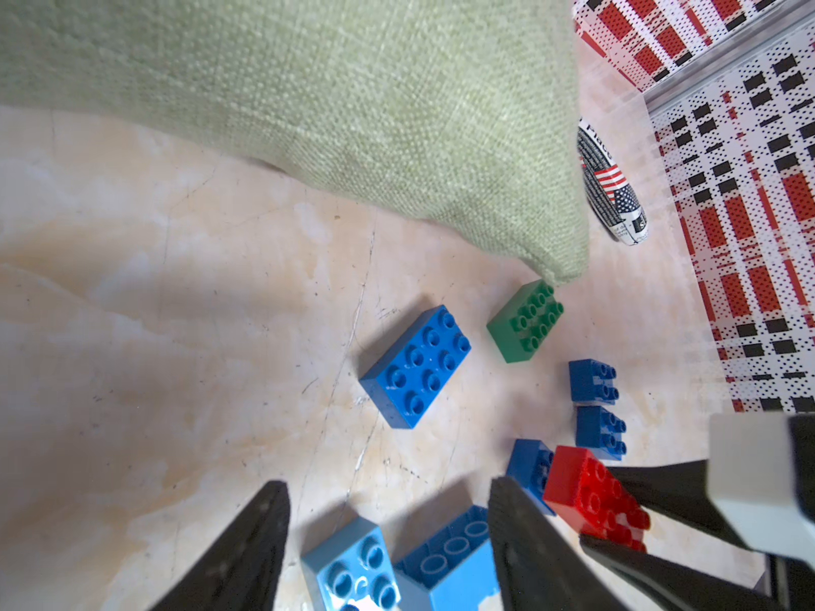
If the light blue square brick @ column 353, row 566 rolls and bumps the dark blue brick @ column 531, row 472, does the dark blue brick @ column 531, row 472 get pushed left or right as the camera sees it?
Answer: right
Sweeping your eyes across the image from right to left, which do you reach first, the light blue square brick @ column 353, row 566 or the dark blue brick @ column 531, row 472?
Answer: the dark blue brick
